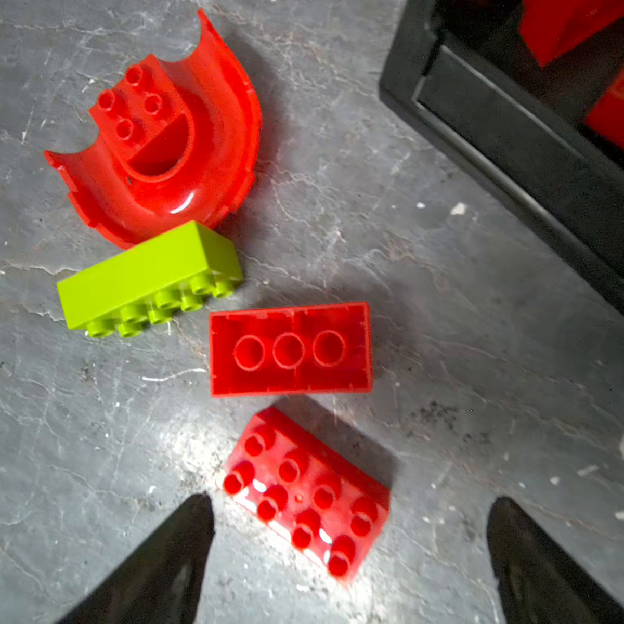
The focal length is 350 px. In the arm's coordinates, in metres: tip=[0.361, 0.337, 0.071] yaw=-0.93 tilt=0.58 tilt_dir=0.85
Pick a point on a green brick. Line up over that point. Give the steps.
Green brick: at (160, 278)
Going straight down, the gripper lands at: (366, 450)
Offset right in the picture ~ -0.076 m
Offset up in the picture ~ 0.067 m
Picture right, in the arm's axes = (cos(yaw), sin(yaw)) = (cos(-0.93), sin(-0.93)) = (0.598, -0.802)
Picture up, in the arm's axes = (-sin(yaw), cos(yaw)) = (0.802, 0.598)
Move = offset right * picture right + offset up * picture up = -0.076 * (0.598, -0.802) + 0.067 * (0.802, 0.598) = (0.008, 0.101) m
New position = tip + move = (0.361, 0.337) + (0.008, 0.101) = (0.369, 0.438) m
Length of the move = sqrt(0.008**2 + 0.101**2) = 0.101 m
Already lined up (within 0.02 m)? 0.101 >= 0.02, so no
